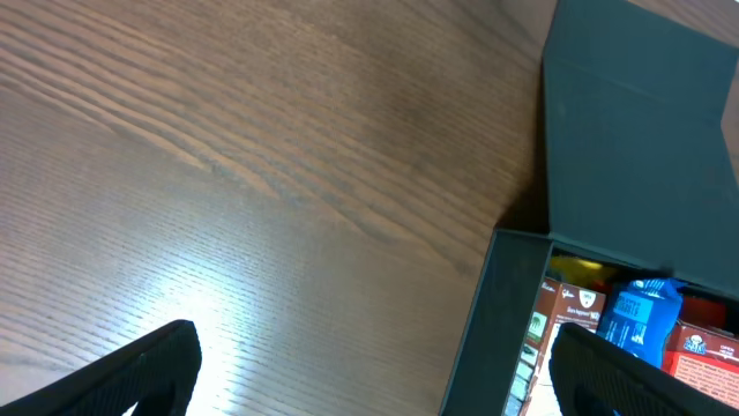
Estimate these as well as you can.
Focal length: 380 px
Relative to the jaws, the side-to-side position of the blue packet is 7.7 inches right.
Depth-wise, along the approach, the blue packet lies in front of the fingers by 5.4 inches.
